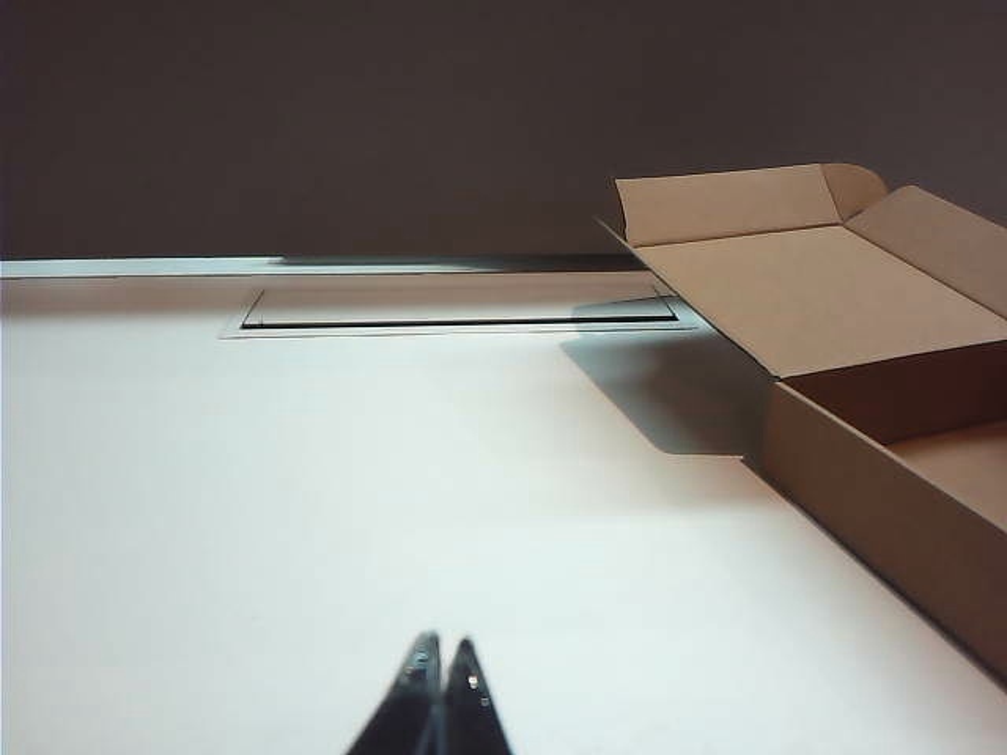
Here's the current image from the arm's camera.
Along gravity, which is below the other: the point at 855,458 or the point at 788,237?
the point at 855,458

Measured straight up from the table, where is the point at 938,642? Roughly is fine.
roughly 0 cm

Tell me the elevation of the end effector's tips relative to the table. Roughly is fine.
roughly 16 cm

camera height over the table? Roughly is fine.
roughly 24 cm

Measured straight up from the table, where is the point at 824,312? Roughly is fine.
roughly 6 cm

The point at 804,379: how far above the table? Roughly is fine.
roughly 6 cm

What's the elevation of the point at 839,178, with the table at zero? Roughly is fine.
roughly 12 cm

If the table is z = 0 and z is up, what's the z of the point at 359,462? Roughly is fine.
roughly 0 cm

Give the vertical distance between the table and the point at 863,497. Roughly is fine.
roughly 3 cm

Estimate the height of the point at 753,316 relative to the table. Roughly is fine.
roughly 6 cm

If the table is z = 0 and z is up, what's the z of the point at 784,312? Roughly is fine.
roughly 6 cm

